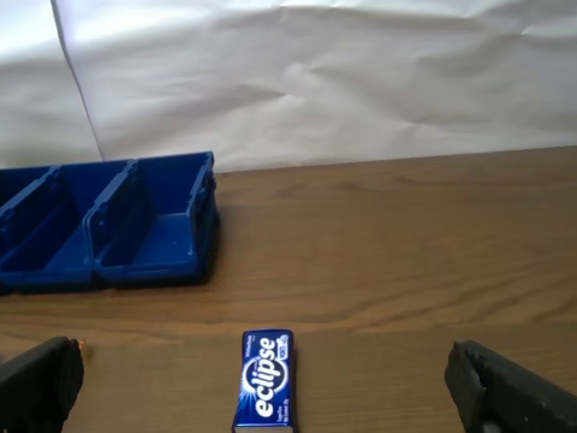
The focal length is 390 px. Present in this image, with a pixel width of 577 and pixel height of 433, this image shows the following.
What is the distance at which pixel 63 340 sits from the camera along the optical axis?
87 mm

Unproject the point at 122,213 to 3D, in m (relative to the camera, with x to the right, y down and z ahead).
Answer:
(-0.179, -0.003, 0.415)

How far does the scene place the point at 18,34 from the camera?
1.675 feet

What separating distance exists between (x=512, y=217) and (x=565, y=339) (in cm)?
18.7

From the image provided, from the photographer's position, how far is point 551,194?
19.79 inches

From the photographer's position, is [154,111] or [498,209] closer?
[498,209]

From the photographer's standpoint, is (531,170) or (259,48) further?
(531,170)

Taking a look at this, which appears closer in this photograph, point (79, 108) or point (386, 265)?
point (386, 265)

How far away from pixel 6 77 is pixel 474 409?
2.214 ft

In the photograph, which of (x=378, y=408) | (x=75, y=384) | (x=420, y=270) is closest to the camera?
(x=75, y=384)

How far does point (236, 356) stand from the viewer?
30.9cm

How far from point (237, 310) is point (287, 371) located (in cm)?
9.9

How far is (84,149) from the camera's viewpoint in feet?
1.95

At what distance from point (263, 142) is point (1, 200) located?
1.192ft

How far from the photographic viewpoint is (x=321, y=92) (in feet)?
1.85

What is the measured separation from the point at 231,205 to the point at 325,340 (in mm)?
267

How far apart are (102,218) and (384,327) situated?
27.9 cm

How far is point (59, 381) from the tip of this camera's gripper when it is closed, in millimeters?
49

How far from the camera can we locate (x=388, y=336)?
320mm

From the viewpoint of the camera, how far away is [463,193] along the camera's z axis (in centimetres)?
51.9

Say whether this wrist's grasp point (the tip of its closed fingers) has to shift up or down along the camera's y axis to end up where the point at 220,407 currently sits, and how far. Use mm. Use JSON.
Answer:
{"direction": "down", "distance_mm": 102}

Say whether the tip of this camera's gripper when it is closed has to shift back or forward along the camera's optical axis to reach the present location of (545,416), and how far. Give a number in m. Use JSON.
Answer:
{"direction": "back", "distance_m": 0.030}

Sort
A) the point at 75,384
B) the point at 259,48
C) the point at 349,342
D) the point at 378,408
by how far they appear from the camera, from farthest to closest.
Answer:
the point at 259,48 > the point at 349,342 > the point at 378,408 > the point at 75,384

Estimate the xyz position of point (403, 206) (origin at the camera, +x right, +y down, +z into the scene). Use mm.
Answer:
(143, -13, 500)

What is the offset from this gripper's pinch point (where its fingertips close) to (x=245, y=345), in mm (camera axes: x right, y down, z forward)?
(-27, 64, 188)

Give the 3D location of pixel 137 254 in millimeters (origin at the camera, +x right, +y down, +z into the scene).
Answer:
(-171, 43, 437)

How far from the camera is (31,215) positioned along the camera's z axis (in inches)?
16.07
